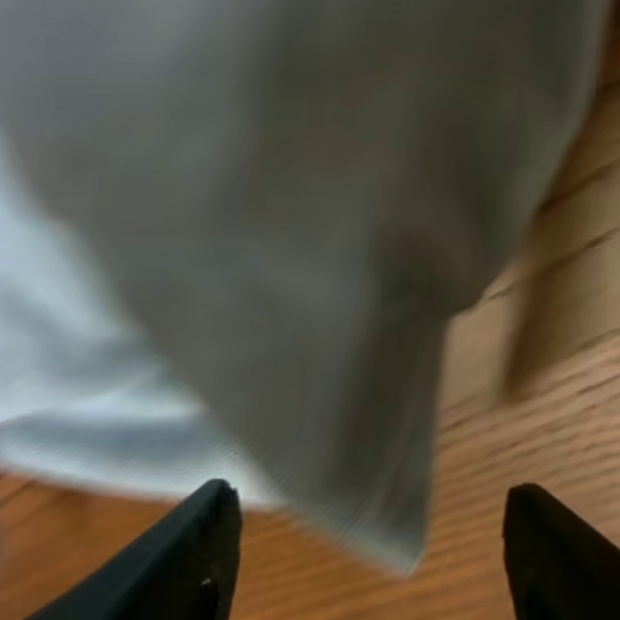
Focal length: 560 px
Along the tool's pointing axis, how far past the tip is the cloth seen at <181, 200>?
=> 0.012m
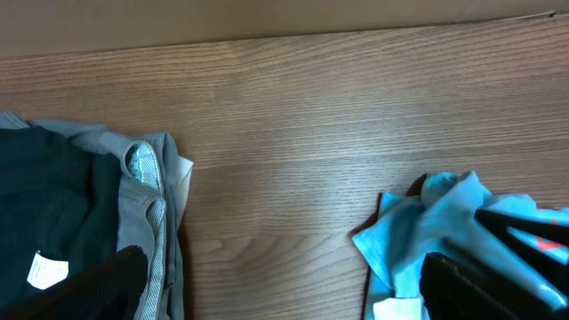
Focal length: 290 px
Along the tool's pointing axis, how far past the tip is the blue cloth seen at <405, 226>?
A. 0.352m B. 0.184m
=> B. 0.184m
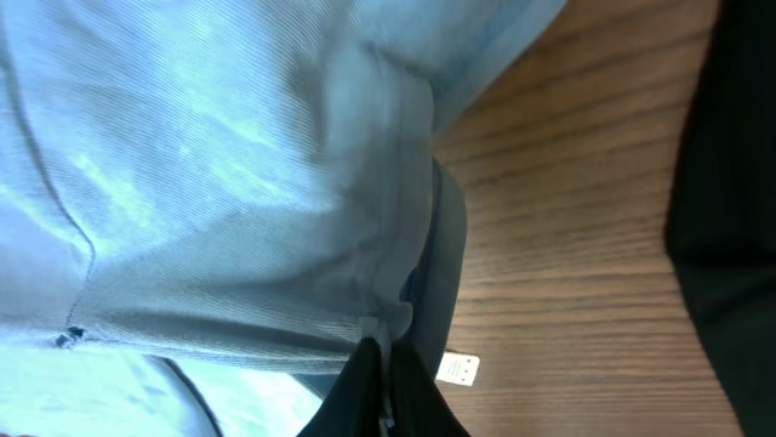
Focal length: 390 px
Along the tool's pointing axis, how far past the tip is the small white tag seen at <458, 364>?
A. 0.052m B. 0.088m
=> B. 0.088m
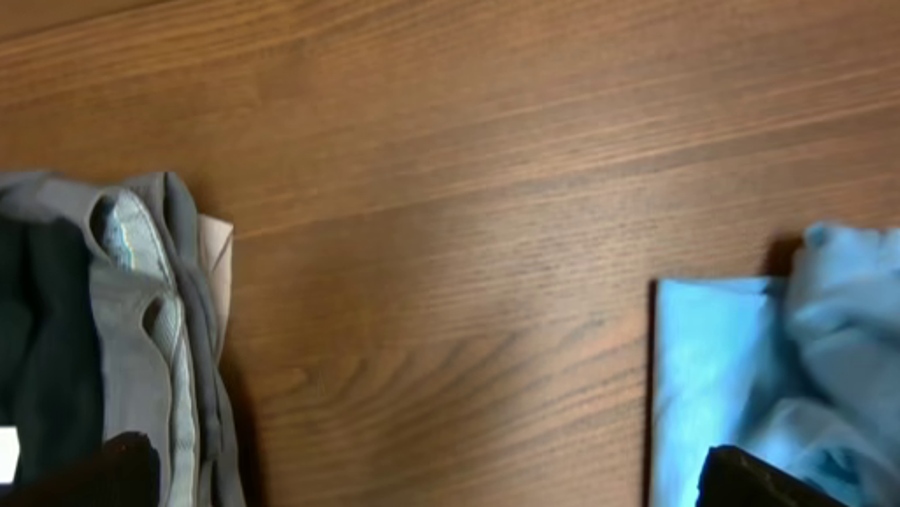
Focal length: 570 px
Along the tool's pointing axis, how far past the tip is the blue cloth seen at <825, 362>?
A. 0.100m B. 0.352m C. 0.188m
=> C. 0.188m
